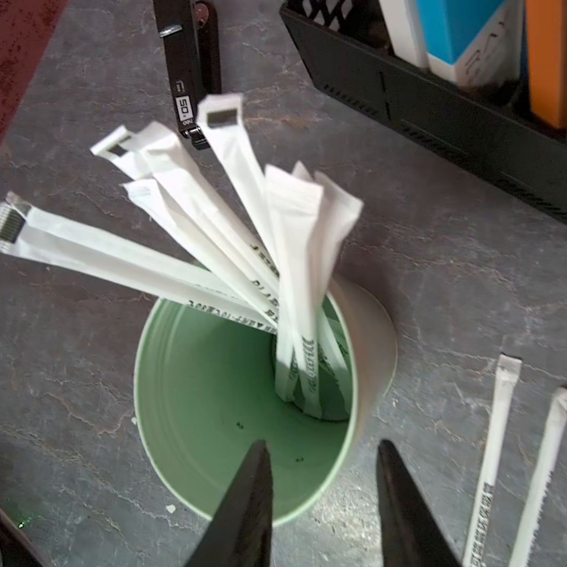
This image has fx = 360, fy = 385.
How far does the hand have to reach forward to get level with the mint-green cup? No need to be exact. 3 inches from the fingertips.
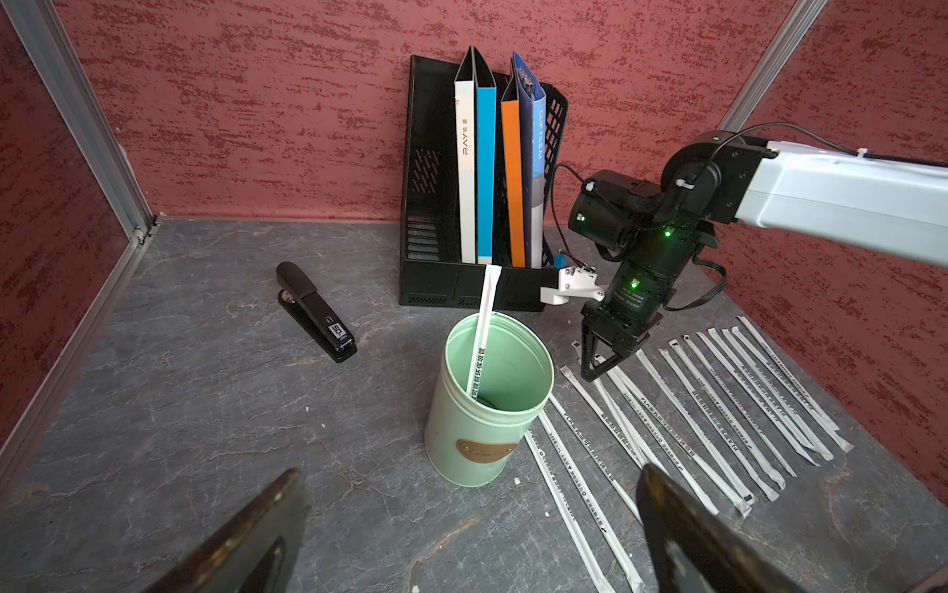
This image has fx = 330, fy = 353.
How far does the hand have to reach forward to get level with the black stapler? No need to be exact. 13 inches from the fingertips.
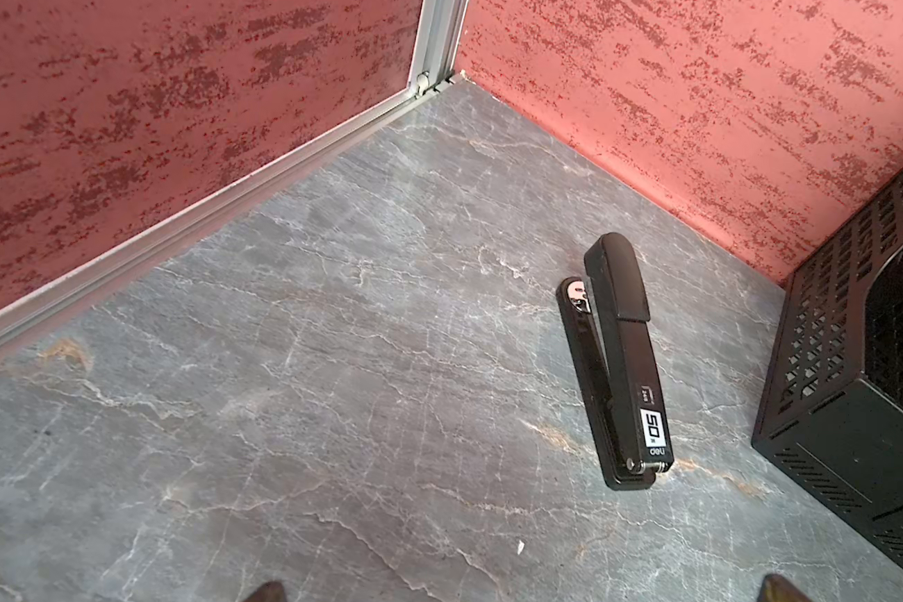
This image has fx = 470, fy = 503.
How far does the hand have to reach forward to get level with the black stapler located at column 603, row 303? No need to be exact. 8 inches from the fingertips.
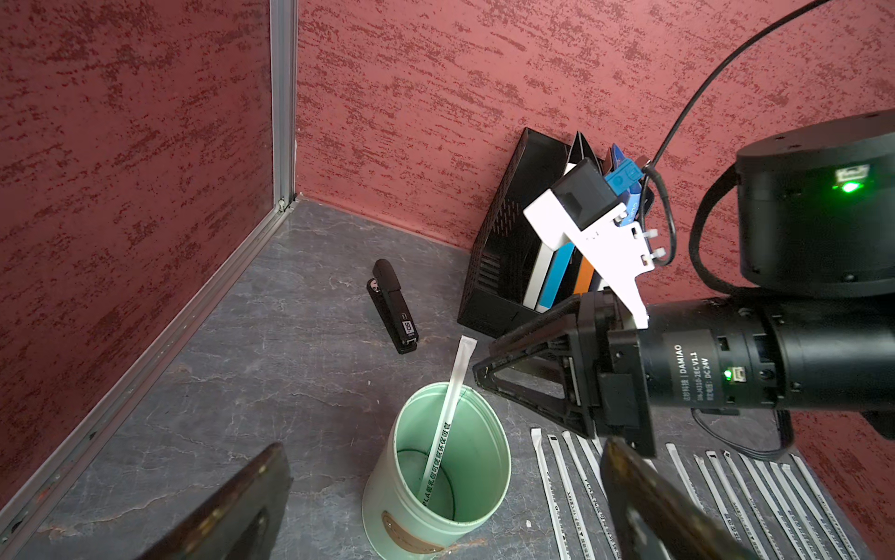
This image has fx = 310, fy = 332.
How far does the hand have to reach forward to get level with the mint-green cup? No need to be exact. 3 inches from the fingertips.
